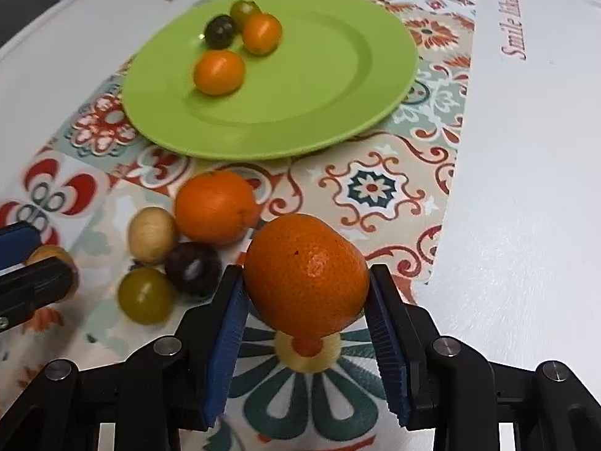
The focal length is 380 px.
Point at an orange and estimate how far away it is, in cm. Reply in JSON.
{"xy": [306, 277], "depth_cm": 10.2}
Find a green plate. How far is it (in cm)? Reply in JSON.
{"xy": [343, 64], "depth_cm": 27.3}
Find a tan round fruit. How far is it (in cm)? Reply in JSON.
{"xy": [152, 233], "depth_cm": 17.1}
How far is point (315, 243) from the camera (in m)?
0.107
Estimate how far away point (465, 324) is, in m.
0.156
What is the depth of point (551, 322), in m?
0.149
